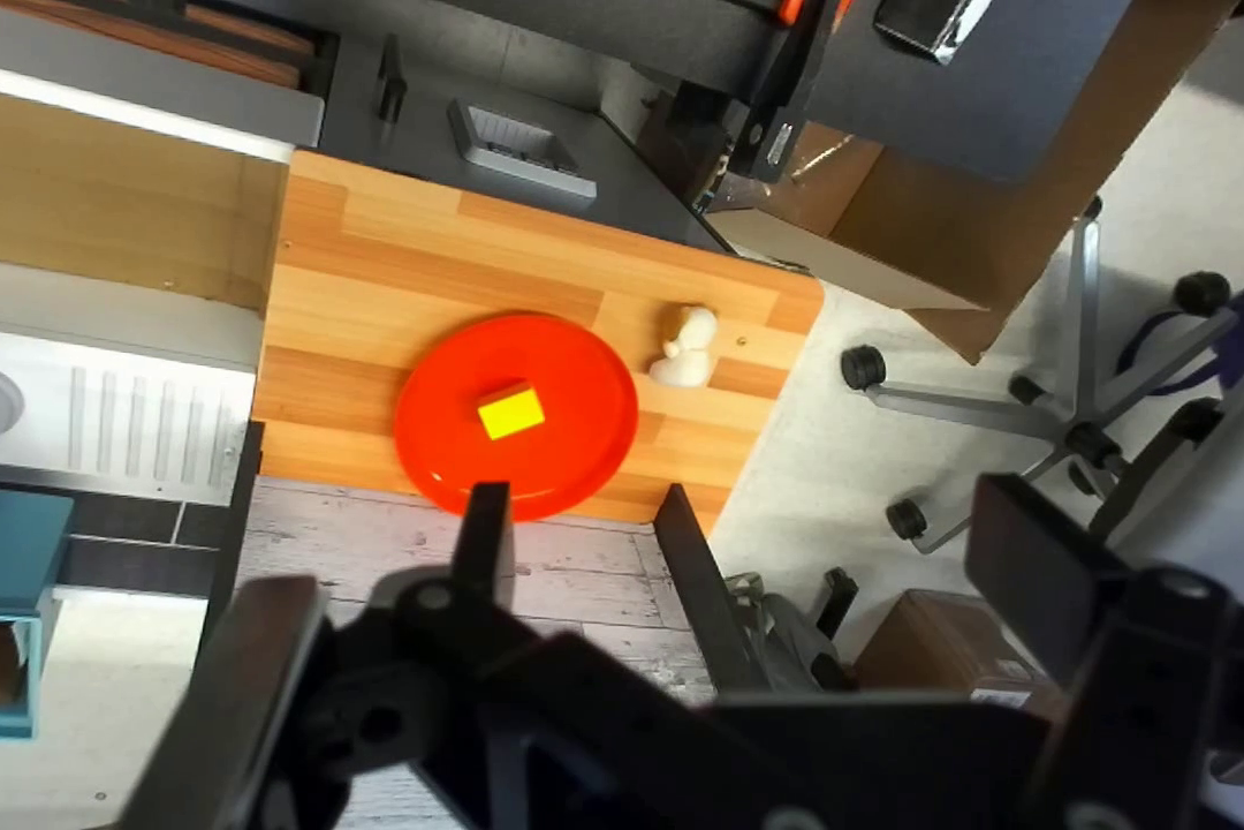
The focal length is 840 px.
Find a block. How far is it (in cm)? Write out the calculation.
Pixel: (510, 413)
Edge pixels: (484, 426), (539, 402)
Size in the image = sqrt((539 - 484)^2 + (426 - 402)^2) = 60 px
Physical size: about 4.4 cm
Depth = focal length * physical size / size in the image = 840 * 4.4 / 60 = 61.6 cm
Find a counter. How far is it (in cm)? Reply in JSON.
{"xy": [359, 277], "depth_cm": 56.6}
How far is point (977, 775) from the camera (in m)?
0.086
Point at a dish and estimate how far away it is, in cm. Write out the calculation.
Pixel: (579, 368)
Edge pixels: (394, 402), (636, 429)
Size in the image = sqrt((636 - 394)^2 + (429 - 402)^2) = 244 px
Physical size: about 18.5 cm
Depth = focal length * physical size / size in the image = 840 * 18.5 / 244 = 63.7 cm
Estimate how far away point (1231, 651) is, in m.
0.107
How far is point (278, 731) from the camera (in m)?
0.089
